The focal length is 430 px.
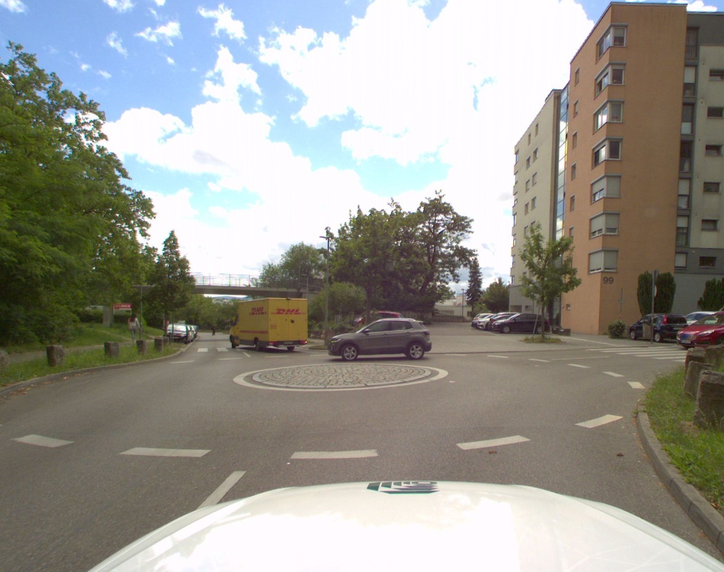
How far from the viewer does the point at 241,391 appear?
30.5ft

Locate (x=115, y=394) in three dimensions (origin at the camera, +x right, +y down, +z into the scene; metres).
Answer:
(-5.13, 2.29, 9.34)

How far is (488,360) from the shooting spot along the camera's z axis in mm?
15102

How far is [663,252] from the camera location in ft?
98.7

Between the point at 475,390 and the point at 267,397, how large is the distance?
13.9 ft

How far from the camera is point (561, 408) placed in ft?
22.4

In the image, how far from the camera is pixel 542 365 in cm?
1292

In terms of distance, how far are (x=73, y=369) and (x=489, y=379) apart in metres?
11.7

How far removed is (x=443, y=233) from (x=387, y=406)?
5145 centimetres

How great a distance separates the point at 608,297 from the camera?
30283mm

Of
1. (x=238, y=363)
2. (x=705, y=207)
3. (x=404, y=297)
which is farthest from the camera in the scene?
(x=404, y=297)

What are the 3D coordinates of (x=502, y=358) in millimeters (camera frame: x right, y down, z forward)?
(5334, 2694, 15472)

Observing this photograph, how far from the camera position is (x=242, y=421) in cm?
641

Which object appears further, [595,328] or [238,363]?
[595,328]

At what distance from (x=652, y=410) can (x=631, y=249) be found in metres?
29.5

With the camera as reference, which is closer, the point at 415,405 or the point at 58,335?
the point at 415,405

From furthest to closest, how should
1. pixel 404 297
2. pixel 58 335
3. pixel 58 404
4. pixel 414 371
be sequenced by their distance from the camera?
pixel 404 297
pixel 58 335
pixel 414 371
pixel 58 404

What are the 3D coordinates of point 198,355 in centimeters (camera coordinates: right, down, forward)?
(-721, 313, 1967)

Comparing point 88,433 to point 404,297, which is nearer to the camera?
point 88,433

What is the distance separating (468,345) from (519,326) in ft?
40.4

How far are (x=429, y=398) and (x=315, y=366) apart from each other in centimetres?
674

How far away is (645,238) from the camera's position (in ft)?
99.3

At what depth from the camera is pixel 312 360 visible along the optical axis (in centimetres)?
1660
